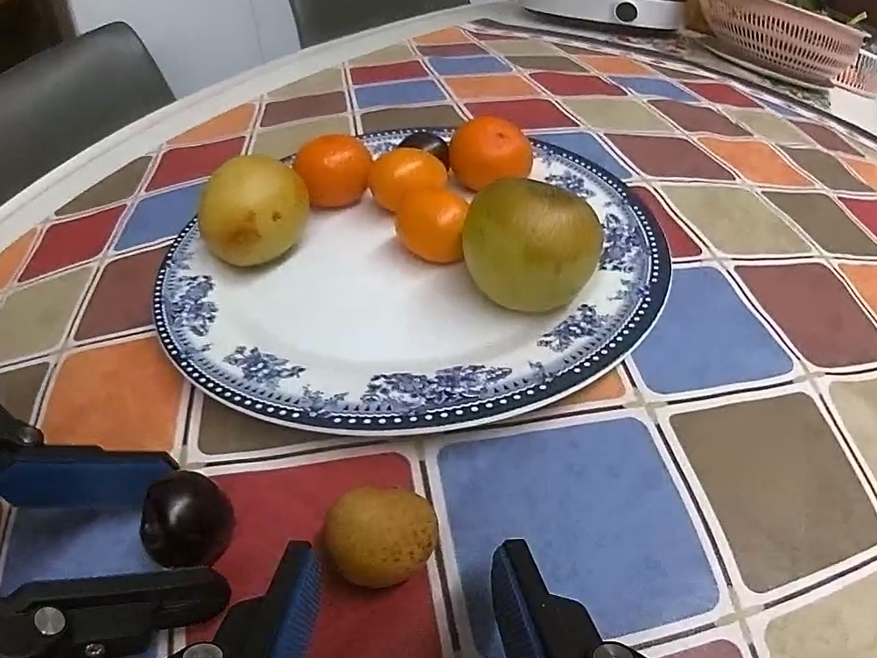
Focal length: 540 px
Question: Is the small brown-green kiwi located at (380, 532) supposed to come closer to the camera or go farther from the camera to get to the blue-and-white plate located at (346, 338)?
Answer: farther

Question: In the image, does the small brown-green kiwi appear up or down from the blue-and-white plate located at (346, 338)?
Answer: down

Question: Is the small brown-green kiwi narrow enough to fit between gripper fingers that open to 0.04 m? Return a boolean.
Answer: true

